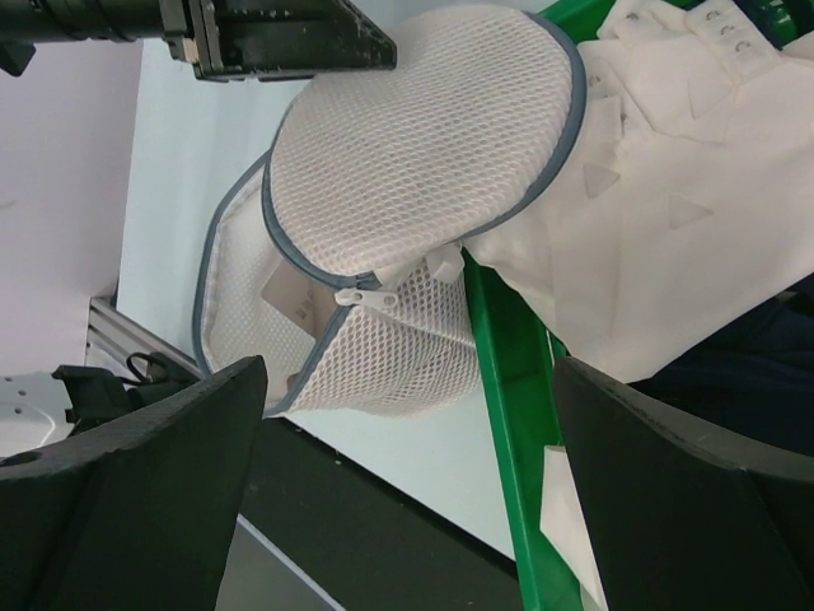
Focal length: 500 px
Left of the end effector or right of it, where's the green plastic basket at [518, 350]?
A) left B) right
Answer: B
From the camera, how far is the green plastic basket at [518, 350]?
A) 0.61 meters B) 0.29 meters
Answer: B
